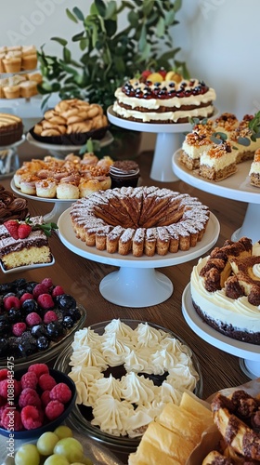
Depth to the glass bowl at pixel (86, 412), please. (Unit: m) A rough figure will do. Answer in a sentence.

Looking through the camera, the glass bowl at pixel (86, 412) is about 1.13 m away.

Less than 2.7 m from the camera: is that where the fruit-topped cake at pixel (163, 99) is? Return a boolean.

true

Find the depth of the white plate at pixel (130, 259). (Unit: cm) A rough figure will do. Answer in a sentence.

Looking through the camera, the white plate at pixel (130, 259) is about 135 cm away.

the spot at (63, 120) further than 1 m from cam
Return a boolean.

true

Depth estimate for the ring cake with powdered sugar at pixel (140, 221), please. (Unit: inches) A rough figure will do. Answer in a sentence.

From the lens, the ring cake with powdered sugar at pixel (140, 221) is about 58 in away.

